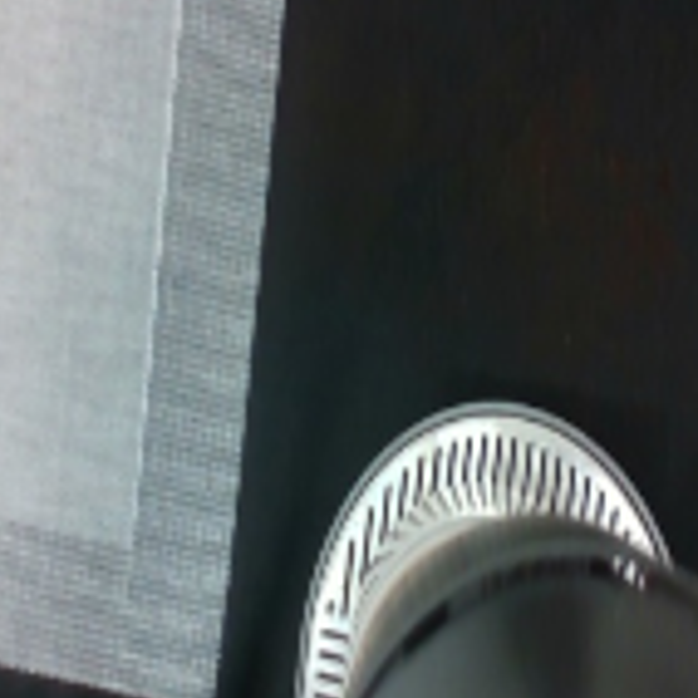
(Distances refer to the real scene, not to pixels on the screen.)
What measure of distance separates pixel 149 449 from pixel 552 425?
0.537 ft

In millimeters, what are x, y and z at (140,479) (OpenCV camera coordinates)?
(-86, 36, 495)

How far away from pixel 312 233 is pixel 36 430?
0.127 metres

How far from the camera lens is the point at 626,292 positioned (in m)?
0.483

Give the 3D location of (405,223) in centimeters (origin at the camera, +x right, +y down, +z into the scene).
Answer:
(2.3, -3.4, 48.9)

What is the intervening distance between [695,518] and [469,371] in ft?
0.316

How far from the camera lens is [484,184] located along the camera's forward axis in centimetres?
48.7

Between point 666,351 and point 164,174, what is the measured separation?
0.680 feet

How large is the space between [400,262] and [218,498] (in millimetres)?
98

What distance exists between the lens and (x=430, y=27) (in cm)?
49.0

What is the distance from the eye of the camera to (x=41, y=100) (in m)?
0.501

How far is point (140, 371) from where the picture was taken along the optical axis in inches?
19.54

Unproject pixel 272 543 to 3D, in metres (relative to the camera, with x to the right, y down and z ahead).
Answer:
(-0.031, 0.053, 0.489)

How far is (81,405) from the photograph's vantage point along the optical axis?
0.498m

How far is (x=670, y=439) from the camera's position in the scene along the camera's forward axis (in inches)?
18.91

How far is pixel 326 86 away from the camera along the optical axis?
0.492m

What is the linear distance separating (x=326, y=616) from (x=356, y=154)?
0.410 ft

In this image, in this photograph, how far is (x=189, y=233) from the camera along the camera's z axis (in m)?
0.496
